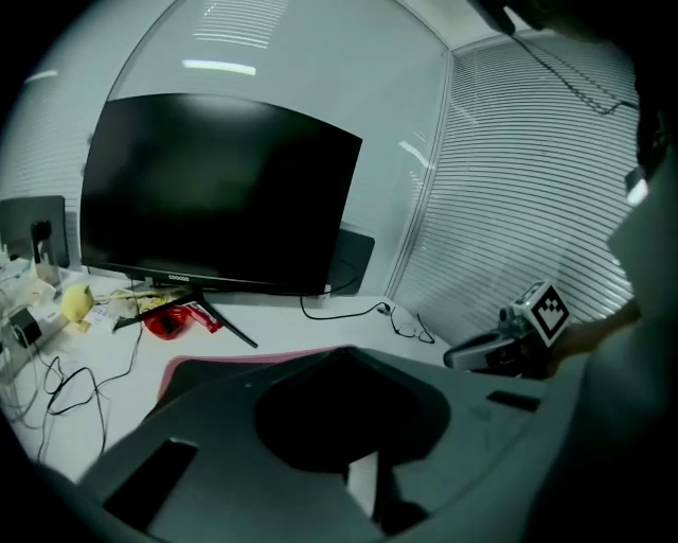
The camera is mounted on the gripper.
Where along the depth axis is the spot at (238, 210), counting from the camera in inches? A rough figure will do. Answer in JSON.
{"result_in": 10}

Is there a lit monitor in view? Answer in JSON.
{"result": false}

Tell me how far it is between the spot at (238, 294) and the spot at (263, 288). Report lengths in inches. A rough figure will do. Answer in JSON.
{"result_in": 8}

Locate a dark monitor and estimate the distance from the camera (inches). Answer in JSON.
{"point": [211, 191], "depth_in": 9}

